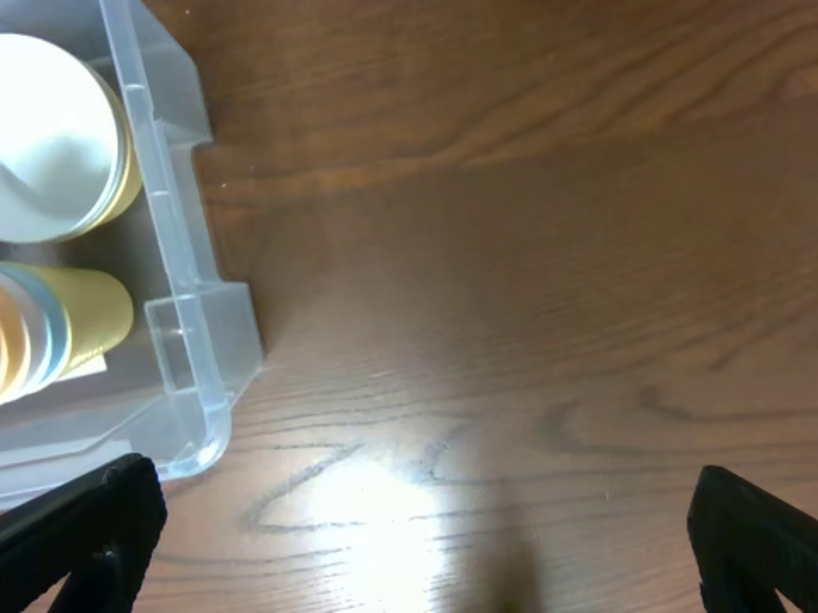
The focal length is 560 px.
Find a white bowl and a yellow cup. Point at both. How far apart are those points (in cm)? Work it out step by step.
White bowl: pixel (19, 137), depth ≈ 34.5 cm
Yellow cup: pixel (99, 309), depth ≈ 34.7 cm
Offset in the image plane ≈ 11.9 cm
Depth offset = 34.7 - 34.5 = 0.2 cm
Distance = √(offset in the image plane² + depth offset²) = √(11.9² + 0.2²) = 11.9 cm
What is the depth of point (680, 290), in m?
0.39
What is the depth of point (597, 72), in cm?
37.7
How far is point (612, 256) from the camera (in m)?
0.39
